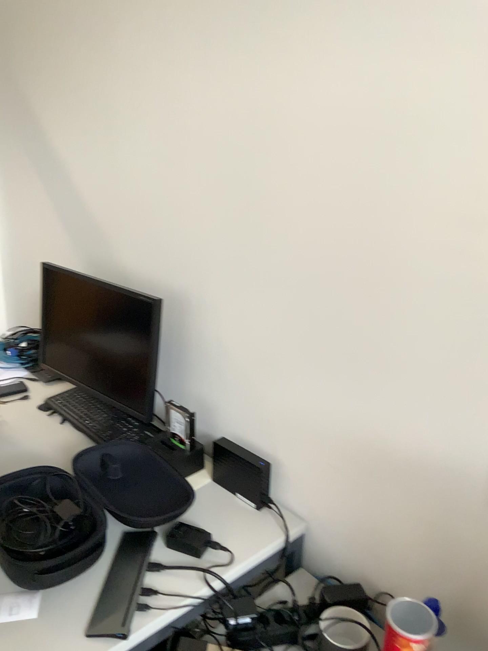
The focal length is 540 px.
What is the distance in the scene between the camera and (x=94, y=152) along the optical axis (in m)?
1.75

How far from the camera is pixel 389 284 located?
1.02 meters

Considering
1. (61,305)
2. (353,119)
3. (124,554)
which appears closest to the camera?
(353,119)

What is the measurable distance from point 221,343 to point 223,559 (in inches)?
20.9

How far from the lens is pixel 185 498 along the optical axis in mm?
1314

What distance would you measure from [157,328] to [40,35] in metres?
1.13

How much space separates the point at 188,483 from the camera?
1395 millimetres

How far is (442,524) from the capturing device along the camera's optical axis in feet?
3.37

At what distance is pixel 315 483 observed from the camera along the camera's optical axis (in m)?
1.27

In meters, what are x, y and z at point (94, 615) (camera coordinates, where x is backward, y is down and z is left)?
(-1.00, 0.55, 0.28)

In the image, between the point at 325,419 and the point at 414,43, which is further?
the point at 325,419

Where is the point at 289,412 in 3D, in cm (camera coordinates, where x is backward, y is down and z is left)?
(-129, 22, -11)

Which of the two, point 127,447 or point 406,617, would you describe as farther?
point 127,447

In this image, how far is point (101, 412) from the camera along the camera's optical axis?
1699 mm

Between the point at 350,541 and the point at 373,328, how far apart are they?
0.51 meters

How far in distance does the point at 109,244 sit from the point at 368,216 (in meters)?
1.02

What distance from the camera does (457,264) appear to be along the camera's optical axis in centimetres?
91

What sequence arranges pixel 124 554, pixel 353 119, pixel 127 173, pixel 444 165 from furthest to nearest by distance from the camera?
pixel 127 173
pixel 124 554
pixel 353 119
pixel 444 165

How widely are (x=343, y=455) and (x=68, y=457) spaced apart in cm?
79

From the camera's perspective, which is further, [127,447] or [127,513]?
[127,447]

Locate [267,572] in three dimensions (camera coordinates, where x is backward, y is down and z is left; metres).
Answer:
(-1.52, 0.71, -0.07)

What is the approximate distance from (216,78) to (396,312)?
0.70m

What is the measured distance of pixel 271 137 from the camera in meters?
1.17
